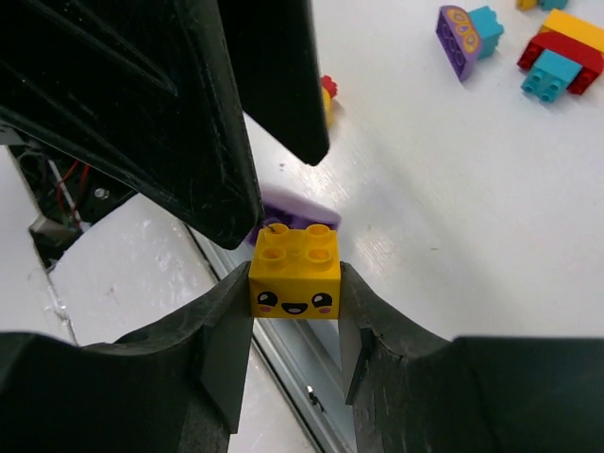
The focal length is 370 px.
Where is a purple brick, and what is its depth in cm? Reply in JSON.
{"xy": [458, 35], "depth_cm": 32.8}
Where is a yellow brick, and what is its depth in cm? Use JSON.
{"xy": [294, 269], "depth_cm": 12.7}
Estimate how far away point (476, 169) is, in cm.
32.8
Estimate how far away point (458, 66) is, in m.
0.351
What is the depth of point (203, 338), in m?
0.077
